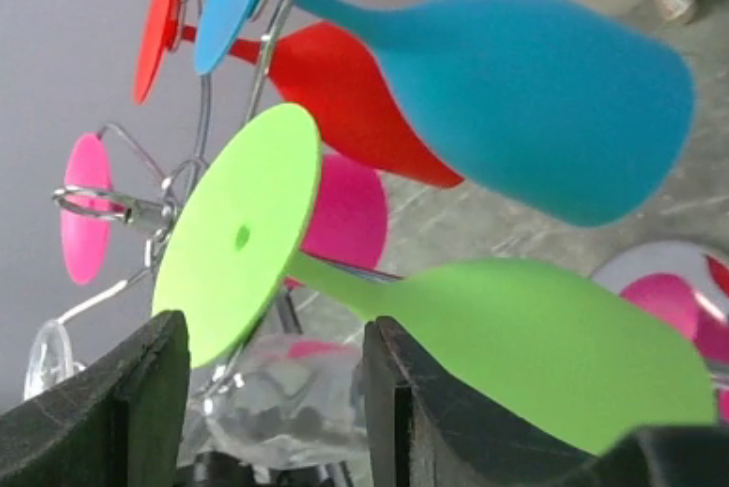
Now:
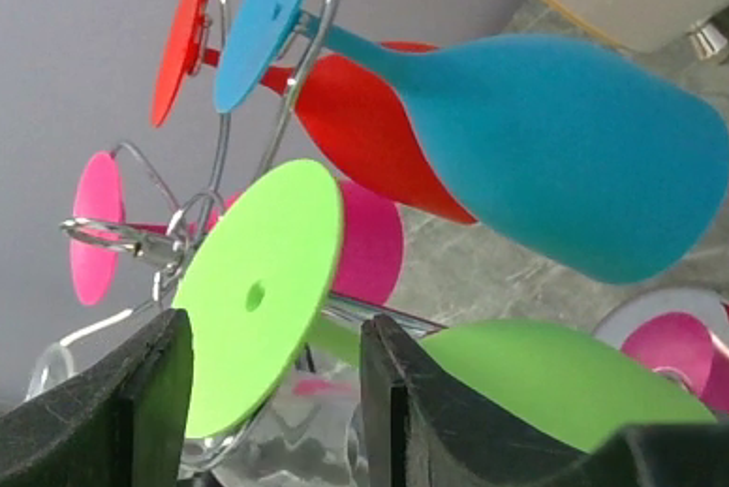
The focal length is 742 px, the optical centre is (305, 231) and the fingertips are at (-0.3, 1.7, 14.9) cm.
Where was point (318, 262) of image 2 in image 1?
[298, 195]
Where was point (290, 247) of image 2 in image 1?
[272, 188]
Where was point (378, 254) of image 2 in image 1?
[365, 223]
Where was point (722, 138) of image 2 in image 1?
[683, 77]
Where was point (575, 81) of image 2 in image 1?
[542, 30]
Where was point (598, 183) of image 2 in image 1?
[567, 124]
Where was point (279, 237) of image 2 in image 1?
[261, 180]
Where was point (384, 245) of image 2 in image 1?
[369, 214]
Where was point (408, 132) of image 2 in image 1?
[383, 88]
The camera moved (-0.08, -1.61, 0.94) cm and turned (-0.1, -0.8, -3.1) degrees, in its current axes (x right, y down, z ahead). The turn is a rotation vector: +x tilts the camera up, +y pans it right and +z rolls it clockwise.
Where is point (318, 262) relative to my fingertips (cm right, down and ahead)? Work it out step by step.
Same point in image 1: (298, 195)
Lens distortion: small
With the camera's turn undone = (298, 195) rotated by (0.1, 0.8, 3.1) degrees = (310, 194)
Parallax in y = 194 − 262 = -68 px
Pixels from centre = 194 − 231 = -37 px
Depth = (focal length × move down − pixels from centre × move ahead) / parallax = (742 × (-1.61) − (-37) × 0.94) / (-68) = (-1194.62 − (-34.78)) / (-68) = -1159.84 / (-68) = 17.1 cm
Right of the camera = (x − centre x) × depth / focal length = (318 − 305) × 17.1 / 742 = 0.3 cm
Down from the camera = (y − centre y) × depth / focal length = (262 − 231) × 17.1 / 742 = 0.7 cm
Offset = (right, down, depth) − fingertips = (0.3, 0.7, 17.1) − (-0.3, 1.7, 14.9) = (0.6, -1.0, 2.2) cm
Between the fingers? no
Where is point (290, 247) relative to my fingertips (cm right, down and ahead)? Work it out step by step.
Same point in image 1: (272, 188)
Lens distortion: small
With the camera's turn undone = (272, 188) rotated by (0.1, 0.8, 3.1) degrees = (285, 185)
Parallax in y = 185 − 247 = -62 px
Pixels from centre = 185 − 231 = -46 px
Depth = (focal length × move down − pixels from centre × move ahead) / parallax = (742 × (-1.61) − (-46) × 0.94) / (-62) = (-1194.62 − (-43.24)) / (-62) = -1151.38 / (-62) = 18.6 cm
Right of the camera = (x − centre x) × depth / focal length = (290 − 305) × 18.6 / 742 = -0.4 cm
Down from the camera = (y − centre y) × depth / focal length = (247 − 231) × 18.6 / 742 = 0.4 cm
Offset = (right, down, depth) − fingertips = (-0.4, 0.4, 18.6) − (-0.3, 1.7, 14.9) = (-0.1, -1.3, 3.7) cm
Between the fingers? no
